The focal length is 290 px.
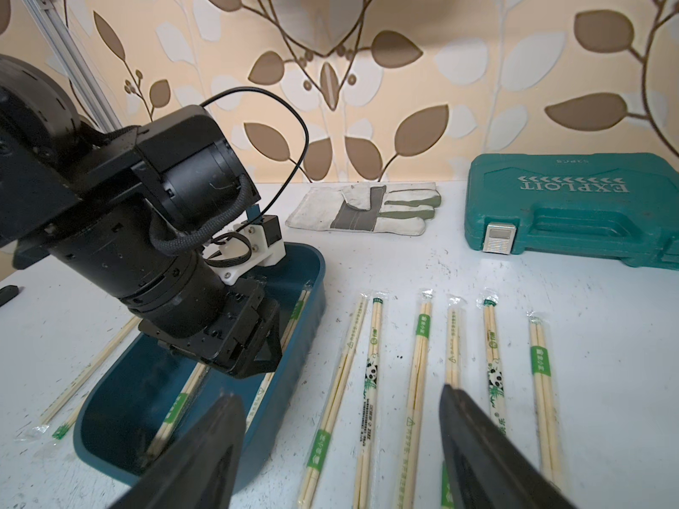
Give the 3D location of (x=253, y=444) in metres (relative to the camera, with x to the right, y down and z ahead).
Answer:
(-0.063, 0.129, 0.210)

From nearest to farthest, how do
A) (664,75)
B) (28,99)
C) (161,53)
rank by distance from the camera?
1. (28,99)
2. (664,75)
3. (161,53)

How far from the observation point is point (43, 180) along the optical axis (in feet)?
0.457

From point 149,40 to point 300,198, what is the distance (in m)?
0.426

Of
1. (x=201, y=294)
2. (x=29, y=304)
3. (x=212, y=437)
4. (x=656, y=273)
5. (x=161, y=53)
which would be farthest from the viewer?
(x=161, y=53)

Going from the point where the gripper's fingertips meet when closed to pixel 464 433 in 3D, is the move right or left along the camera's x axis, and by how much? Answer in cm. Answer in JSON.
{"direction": "right", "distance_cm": 3.6}

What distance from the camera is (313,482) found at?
0.754 feet

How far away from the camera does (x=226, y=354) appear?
22.1 cm

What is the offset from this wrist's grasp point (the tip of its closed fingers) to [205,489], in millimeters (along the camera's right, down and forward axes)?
(-36, 10, -19)

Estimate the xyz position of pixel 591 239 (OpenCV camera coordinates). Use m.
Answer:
(0.290, -0.016, 0.333)

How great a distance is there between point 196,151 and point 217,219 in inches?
1.58

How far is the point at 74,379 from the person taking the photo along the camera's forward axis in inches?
13.40

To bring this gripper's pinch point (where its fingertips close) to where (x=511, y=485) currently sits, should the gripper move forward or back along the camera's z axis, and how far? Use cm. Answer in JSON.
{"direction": "back", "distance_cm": 3.1}

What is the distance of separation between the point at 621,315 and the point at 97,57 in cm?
99.8

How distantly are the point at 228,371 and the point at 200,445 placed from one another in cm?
16.3

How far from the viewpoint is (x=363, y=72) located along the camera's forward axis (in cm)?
49.4

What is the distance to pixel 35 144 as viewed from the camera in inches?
5.41

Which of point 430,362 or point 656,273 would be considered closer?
point 430,362

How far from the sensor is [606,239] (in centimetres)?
32.8

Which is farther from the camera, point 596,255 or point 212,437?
point 596,255

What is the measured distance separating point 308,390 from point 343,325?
0.262 feet

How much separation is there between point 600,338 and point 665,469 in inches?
4.03

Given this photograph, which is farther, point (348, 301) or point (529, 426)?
point (348, 301)

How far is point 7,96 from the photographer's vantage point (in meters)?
0.126

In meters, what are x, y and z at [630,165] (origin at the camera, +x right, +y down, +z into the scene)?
(0.392, -0.112, 0.386)

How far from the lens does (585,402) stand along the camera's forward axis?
0.797 ft

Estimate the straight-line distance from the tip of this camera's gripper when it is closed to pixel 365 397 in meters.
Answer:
0.191
